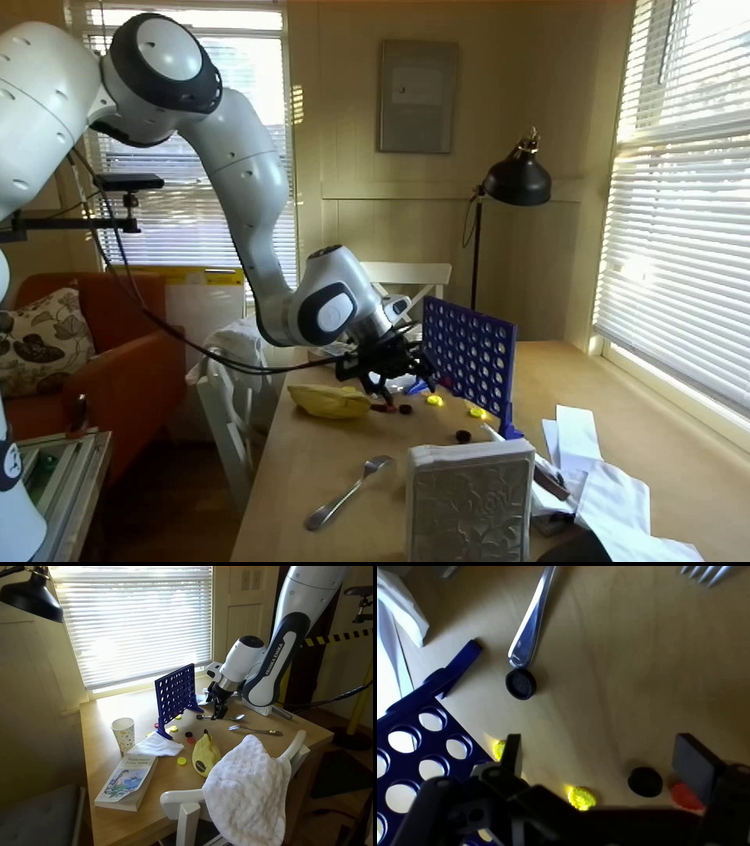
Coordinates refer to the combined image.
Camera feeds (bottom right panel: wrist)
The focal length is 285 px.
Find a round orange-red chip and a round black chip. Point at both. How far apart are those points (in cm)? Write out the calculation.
Round orange-red chip: at (686, 797), depth ≈ 25.5 cm
Round black chip: at (520, 683), depth ≈ 27.3 cm
Offset in the image plane ≈ 18.1 cm
Depth offset = 27.3 - 25.5 = 1.8 cm
Straight-line distance = √(offset in the image plane² + depth offset²) = √(18.1² + 1.8²) = 18.2 cm
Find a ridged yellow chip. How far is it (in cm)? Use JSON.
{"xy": [581, 798], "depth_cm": 32.1}
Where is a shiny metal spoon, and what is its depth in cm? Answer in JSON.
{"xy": [532, 626], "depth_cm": 23.8}
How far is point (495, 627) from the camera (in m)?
0.261
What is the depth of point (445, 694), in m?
0.338
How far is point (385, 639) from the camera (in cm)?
33.3
